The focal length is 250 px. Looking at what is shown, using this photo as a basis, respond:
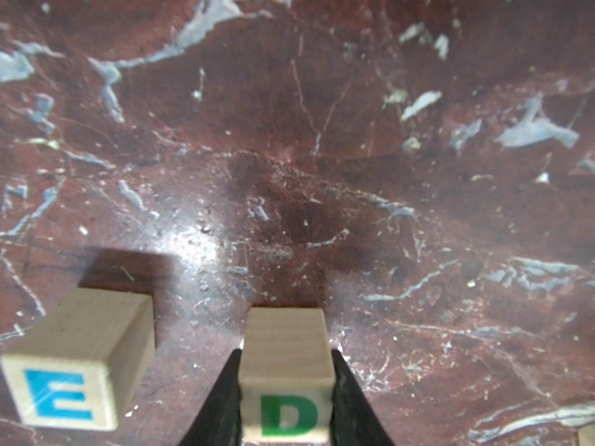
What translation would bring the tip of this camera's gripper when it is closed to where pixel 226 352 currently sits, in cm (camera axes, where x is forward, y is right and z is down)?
(1.4, -2.7, 0.4)

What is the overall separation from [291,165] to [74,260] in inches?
3.39

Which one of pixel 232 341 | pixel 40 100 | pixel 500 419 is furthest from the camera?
pixel 500 419

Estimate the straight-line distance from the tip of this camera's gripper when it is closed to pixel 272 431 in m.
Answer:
0.02

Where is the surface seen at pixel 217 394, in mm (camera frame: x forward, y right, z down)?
(71, -23, 45)

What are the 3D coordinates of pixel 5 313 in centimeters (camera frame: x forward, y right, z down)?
(9.5, -11.8, 3.4)

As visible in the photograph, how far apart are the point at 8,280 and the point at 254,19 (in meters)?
0.12

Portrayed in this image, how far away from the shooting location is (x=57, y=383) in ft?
0.23

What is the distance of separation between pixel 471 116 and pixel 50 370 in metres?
0.14

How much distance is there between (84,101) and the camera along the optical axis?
2.74 inches

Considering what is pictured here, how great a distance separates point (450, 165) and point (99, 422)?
0.14m

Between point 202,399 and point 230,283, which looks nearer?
point 230,283

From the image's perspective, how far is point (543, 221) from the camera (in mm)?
96

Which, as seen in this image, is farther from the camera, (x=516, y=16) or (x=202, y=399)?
(x=202, y=399)

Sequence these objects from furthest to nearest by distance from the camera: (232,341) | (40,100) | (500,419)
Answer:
(500,419), (232,341), (40,100)

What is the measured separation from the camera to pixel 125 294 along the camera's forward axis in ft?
0.30

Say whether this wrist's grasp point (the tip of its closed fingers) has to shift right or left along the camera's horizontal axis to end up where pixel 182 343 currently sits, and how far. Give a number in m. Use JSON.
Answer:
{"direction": "left", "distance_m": 0.046}

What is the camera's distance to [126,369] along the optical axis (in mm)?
82

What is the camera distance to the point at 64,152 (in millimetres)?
75

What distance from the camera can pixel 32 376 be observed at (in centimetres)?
6.9

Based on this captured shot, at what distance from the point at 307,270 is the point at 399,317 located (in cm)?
4.6

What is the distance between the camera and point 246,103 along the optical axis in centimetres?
7.3

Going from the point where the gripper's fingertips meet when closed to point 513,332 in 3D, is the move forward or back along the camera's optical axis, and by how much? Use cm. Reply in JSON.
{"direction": "forward", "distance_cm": 2.0}

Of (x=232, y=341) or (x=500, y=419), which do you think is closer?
(x=232, y=341)

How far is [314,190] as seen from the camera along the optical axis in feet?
0.28

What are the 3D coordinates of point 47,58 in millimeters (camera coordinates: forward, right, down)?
(65, -70, -42)
